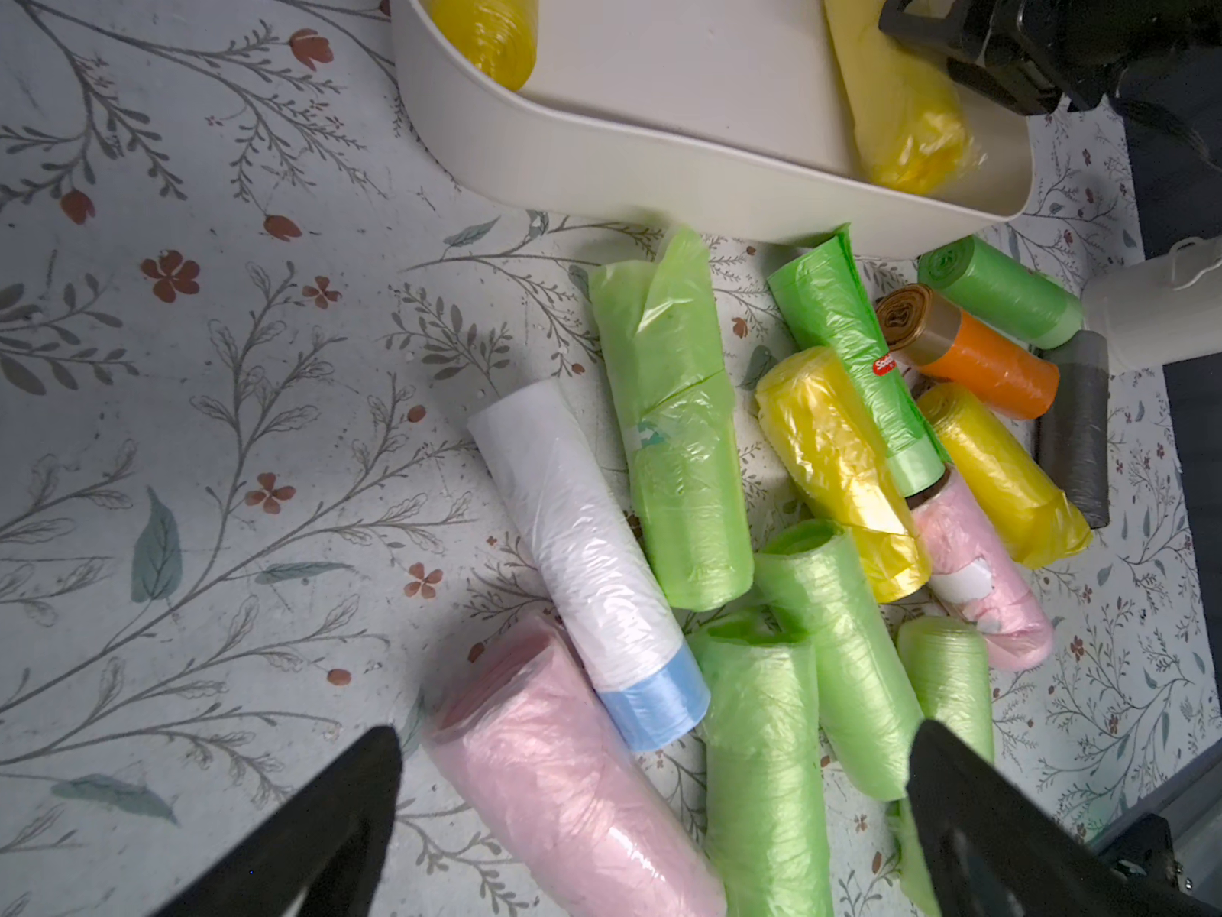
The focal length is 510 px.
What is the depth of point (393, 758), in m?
0.09
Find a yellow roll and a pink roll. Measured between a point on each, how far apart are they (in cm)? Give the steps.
Yellow roll: at (816, 422), depth ~ 26.1 cm
Pink roll: at (526, 746), depth ~ 18.0 cm
Gap in the image plane ~ 16.9 cm
Depth gap = 26.1 - 18.0 = 8.1 cm
Distance = sqrt(gap in the image plane**2 + depth gap**2) = sqrt(16.9**2 + 8.1**2) = 18.7 cm
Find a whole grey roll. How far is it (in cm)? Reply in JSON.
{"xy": [1071, 434], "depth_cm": 39.5}
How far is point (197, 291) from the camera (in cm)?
18.6
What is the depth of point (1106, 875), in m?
0.06
